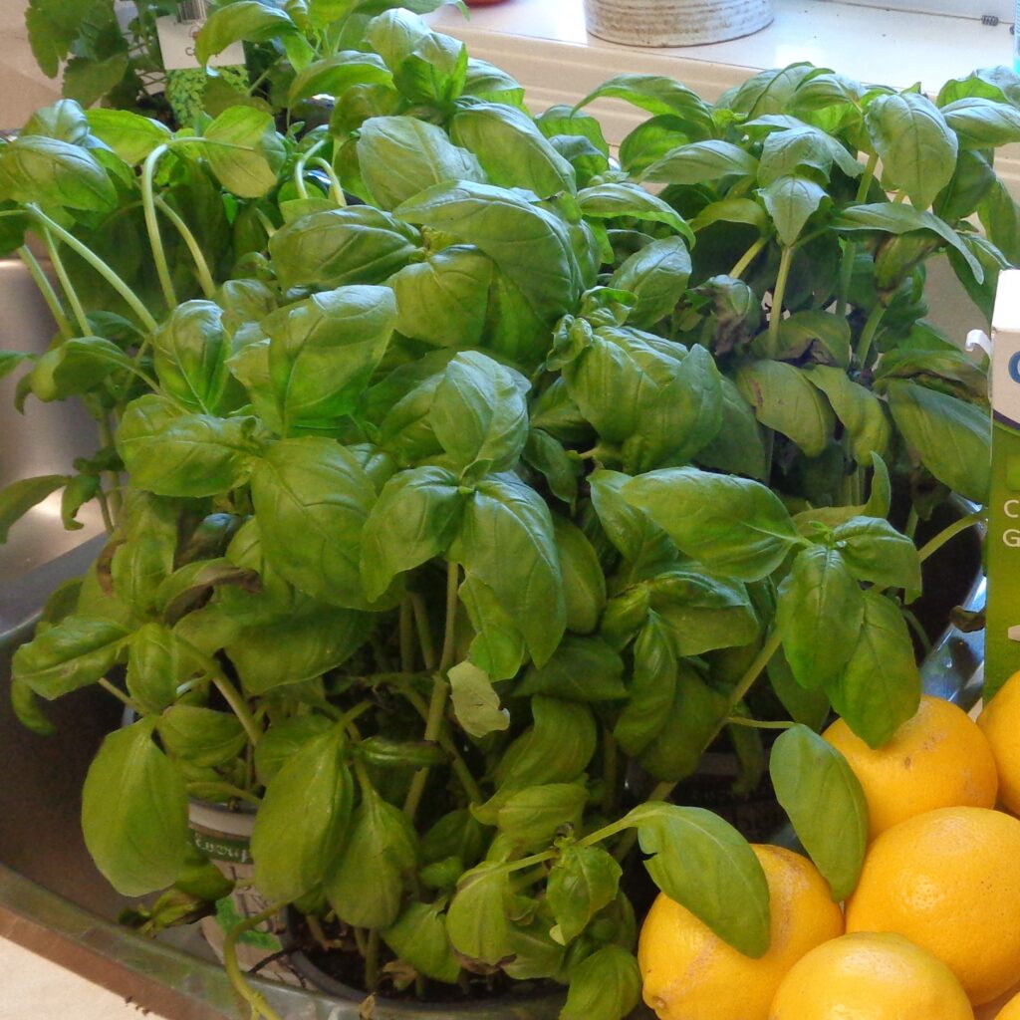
is the camera less than 64 in away from the dark green leaf at (822, 806) Yep.
The spot at (313, 808) is how far from the camera? Report lengths in inches. 28.5 in.
How far back from the lens is the green stem at (154, 226)? Report lengths in inches. 33.5 in.
Check whether the large green basil leaf at (515, 558) lies at a greater depth than the plant pot at (243, 900). Nope.
How far does the camera sit from the spot at (451, 64)? Report lengths in inches. 32.0 in.
What depth would a depth sensor at the camera report for the spot at (310, 851)? Report lengths in inches. 28.5 in.
Could you check if the spot at (356, 32) is closer to the camera than 70 in? Yep.
